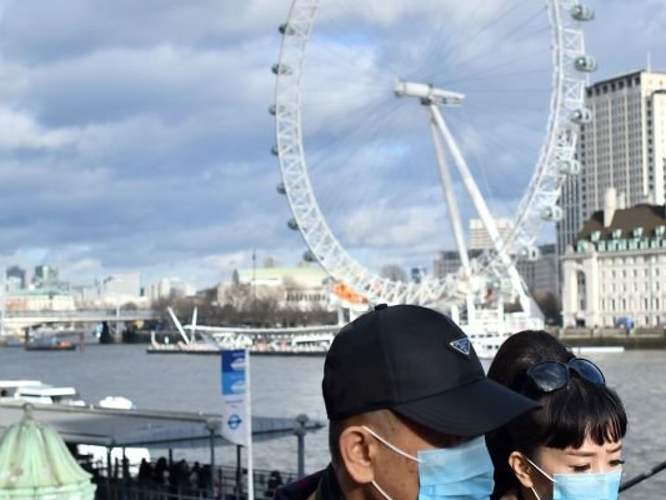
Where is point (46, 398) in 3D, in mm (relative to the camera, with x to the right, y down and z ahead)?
(-7856, 4091, 35851)

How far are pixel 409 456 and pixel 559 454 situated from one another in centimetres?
83

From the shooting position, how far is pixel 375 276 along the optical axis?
5273 cm

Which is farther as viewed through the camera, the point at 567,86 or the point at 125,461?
the point at 567,86

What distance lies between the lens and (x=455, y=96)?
165 ft

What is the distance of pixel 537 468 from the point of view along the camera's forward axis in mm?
2661

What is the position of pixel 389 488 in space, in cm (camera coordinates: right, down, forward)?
(9, 37, 195)

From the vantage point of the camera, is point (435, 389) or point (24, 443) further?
point (24, 443)

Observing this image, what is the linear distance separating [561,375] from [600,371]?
325 mm

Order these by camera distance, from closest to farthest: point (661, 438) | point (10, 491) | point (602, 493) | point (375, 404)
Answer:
point (375, 404) → point (602, 493) → point (10, 491) → point (661, 438)

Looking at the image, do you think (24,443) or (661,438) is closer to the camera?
(24,443)

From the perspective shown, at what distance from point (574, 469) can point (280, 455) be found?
89.6ft

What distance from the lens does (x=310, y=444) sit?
3271 cm

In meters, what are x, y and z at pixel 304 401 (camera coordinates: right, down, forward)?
(-1.09, 5.87, 49.31)

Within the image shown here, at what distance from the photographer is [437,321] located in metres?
2.01

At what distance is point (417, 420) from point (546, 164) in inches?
1762

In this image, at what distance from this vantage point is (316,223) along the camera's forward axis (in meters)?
48.0

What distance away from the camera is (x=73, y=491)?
44.9ft

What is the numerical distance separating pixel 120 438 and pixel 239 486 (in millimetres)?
2424

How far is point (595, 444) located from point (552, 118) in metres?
43.4

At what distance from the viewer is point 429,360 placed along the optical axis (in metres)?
1.94

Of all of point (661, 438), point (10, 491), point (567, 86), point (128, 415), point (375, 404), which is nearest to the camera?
point (375, 404)

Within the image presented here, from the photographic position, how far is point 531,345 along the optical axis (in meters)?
3.25
